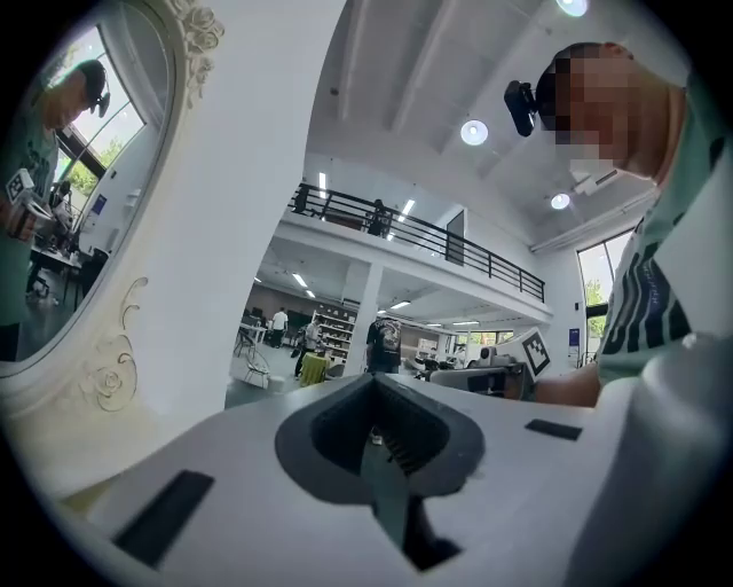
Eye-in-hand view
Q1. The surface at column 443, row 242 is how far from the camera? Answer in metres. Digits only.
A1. 3.592

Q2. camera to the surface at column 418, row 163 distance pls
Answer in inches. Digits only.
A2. 141.6

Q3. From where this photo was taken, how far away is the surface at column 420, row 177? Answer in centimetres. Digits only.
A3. 366.4

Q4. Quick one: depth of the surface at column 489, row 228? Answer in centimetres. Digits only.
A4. 405.9

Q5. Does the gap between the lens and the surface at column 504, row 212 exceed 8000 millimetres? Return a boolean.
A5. false

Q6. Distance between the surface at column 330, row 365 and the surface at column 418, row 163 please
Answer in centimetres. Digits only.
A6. 514.2

